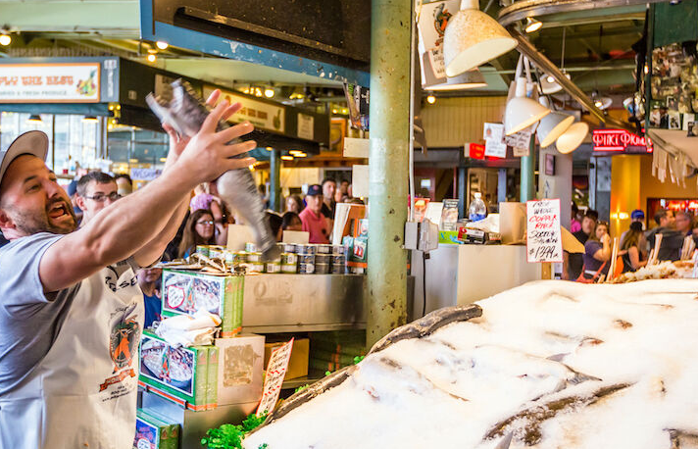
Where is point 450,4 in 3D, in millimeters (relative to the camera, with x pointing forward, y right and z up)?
(4828, 666, 1455)

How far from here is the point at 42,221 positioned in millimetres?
2005

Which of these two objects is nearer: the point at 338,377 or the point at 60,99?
the point at 338,377

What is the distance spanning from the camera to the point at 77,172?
11015 millimetres

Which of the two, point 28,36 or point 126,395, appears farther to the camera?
point 28,36

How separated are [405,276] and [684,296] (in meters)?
1.30

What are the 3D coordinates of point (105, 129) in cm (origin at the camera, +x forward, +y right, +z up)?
(1425, -489, 189)

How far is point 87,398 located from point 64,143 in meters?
13.8

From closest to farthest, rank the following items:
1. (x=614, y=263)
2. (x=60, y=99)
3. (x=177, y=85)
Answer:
(x=177, y=85)
(x=614, y=263)
(x=60, y=99)

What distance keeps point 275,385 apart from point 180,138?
160 centimetres

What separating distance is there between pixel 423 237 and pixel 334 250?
1.52ft

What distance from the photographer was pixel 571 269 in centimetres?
1022

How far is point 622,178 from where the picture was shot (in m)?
19.0

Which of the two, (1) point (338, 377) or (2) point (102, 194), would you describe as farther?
(2) point (102, 194)

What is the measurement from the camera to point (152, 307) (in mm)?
4467

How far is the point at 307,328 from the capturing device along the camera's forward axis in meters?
3.49

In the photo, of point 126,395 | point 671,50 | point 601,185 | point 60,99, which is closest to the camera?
point 126,395

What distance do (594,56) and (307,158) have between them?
26.4 ft

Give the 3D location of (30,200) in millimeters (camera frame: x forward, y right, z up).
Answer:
(1998, -900, 68)

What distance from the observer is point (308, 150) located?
13625mm

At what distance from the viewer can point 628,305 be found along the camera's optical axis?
2952 millimetres

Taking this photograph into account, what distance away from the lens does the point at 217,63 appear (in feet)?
45.1

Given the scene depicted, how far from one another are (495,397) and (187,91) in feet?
4.66
